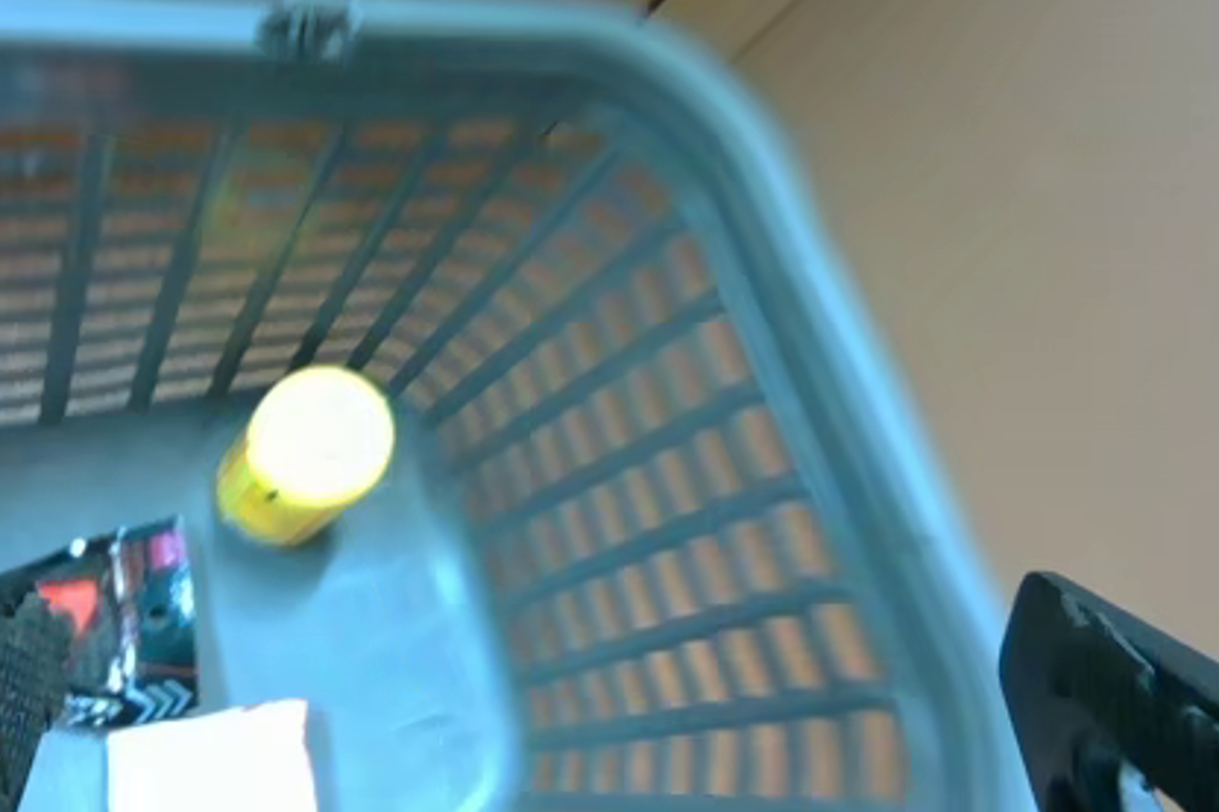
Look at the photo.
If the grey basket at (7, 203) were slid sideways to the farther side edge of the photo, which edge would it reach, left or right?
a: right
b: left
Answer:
a
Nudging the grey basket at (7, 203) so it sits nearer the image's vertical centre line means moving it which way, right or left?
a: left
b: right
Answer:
b
